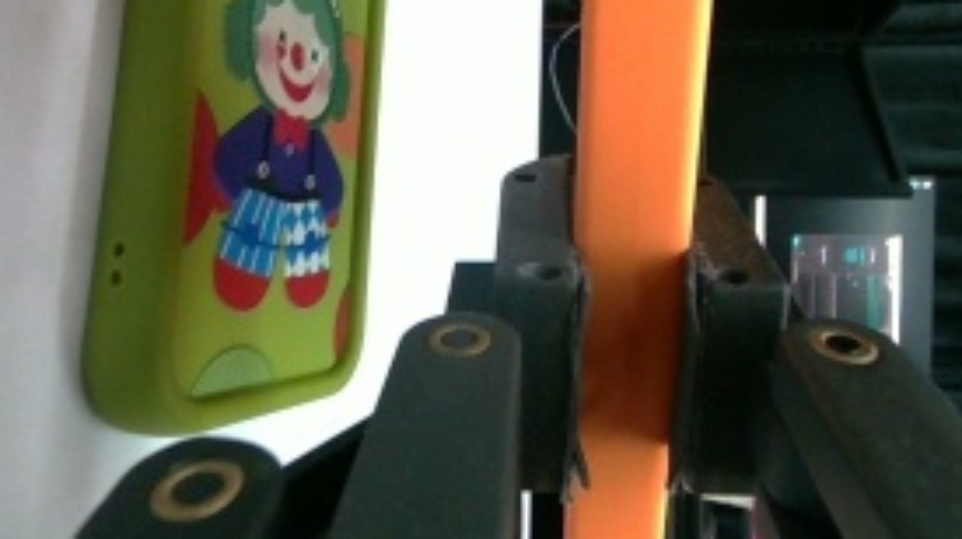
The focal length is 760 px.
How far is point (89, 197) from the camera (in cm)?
12.0
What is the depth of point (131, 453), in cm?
12.9
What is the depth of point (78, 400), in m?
0.118
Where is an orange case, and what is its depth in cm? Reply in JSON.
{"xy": [631, 320], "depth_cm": 8.2}
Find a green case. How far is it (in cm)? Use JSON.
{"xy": [229, 260], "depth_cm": 13.8}
